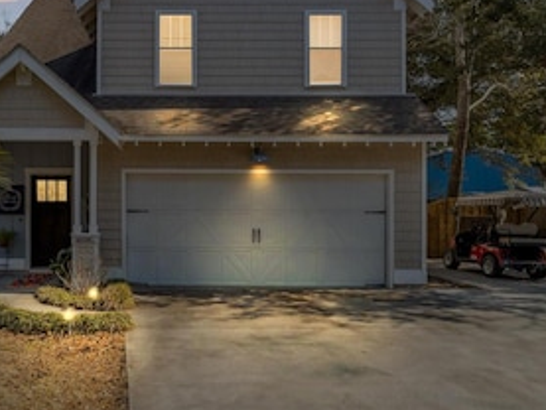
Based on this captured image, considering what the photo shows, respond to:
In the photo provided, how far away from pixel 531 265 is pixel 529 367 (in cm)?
851

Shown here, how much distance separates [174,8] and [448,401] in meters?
9.89

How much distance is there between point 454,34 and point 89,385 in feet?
67.4

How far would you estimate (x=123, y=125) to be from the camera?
38.9ft

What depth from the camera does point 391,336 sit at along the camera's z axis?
8906 millimetres

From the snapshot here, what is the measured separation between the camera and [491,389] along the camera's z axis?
661 cm

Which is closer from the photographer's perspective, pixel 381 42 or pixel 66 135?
pixel 66 135

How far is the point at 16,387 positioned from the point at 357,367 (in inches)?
146

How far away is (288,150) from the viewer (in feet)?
42.8

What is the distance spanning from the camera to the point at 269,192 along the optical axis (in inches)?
514

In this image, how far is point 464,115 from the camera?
76.3ft

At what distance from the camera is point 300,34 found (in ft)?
44.1

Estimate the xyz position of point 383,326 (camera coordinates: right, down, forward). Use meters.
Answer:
(1.57, 1.80, 9.56)

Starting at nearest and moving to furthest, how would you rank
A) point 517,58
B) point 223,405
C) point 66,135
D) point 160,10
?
point 223,405 < point 66,135 < point 160,10 < point 517,58

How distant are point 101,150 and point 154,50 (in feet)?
8.16

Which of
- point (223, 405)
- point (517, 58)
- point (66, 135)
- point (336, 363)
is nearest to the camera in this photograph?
point (223, 405)

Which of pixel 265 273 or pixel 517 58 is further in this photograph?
pixel 517 58

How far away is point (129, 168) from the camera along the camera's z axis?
41.3 feet

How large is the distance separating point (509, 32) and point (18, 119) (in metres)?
12.9

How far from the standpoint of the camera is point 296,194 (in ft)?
43.2

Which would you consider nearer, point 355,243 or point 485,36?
point 355,243

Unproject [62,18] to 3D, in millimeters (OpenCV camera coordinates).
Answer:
(-5748, -5071, 16052)

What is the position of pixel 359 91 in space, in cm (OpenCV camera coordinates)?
(177, -245, 1379)
